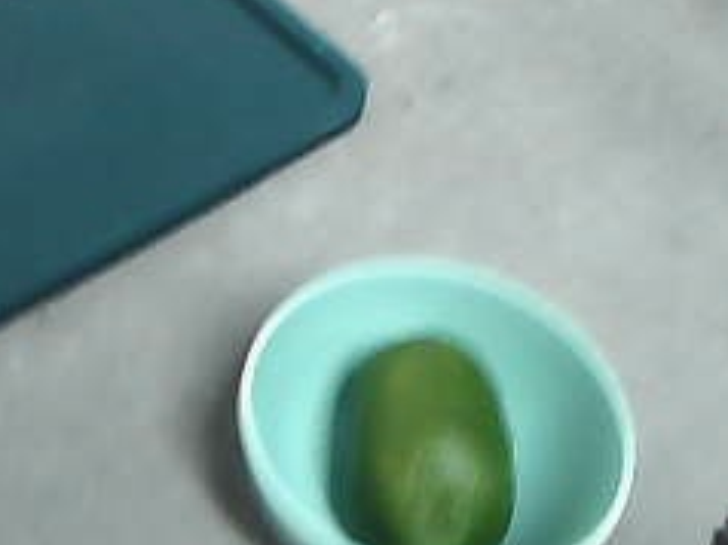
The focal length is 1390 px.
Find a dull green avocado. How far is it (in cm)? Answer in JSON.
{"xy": [420, 482], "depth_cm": 42.6}
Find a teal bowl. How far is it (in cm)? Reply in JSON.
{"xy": [558, 384], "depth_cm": 45.8}
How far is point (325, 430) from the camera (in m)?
0.467
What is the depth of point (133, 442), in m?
0.476
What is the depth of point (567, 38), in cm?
63.3
